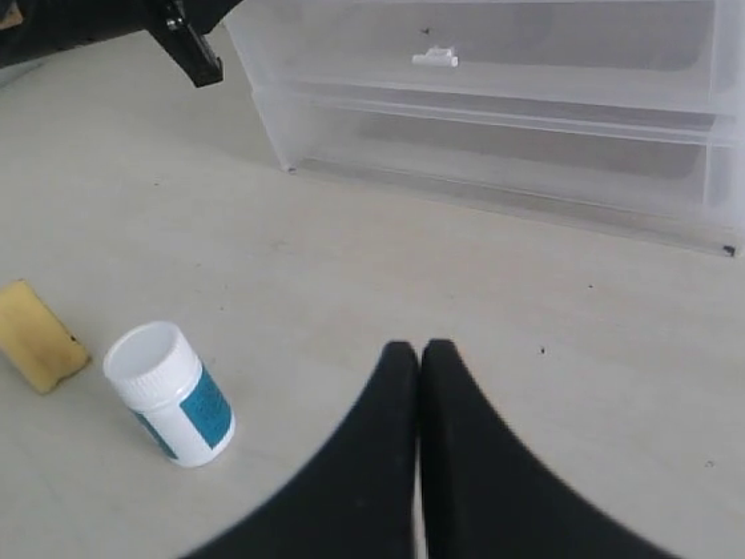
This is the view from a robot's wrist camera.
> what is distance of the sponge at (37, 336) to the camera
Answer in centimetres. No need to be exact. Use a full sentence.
The sponge at (37, 336) has a depth from the camera of 39 cm.
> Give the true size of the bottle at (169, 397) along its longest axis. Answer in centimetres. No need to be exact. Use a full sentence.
Measured end to end, the bottle at (169, 397) is approximately 8 cm.
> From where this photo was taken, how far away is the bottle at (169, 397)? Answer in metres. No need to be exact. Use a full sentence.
The distance from the camera to the bottle at (169, 397) is 0.30 m.
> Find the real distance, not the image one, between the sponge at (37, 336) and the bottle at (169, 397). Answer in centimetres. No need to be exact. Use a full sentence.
distance from the sponge at (37, 336) to the bottle at (169, 397) is roughly 15 cm
